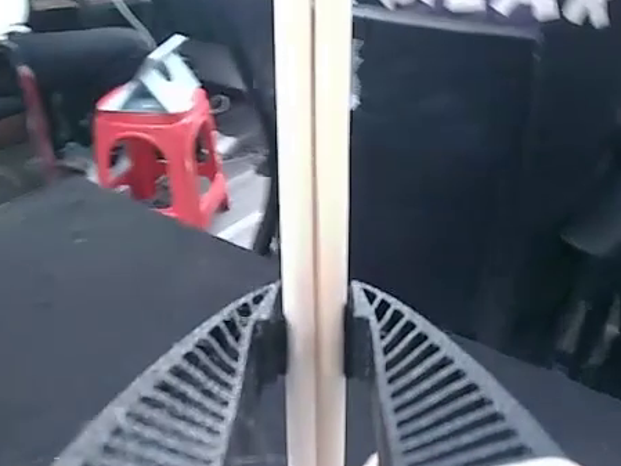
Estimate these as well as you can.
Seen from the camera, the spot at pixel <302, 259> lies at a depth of 0.120 m.
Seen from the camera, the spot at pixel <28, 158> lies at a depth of 1.684 m.
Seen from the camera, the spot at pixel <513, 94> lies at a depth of 0.544 m.
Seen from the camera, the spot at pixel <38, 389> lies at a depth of 0.447 m.
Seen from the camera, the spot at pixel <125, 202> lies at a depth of 0.628 m.
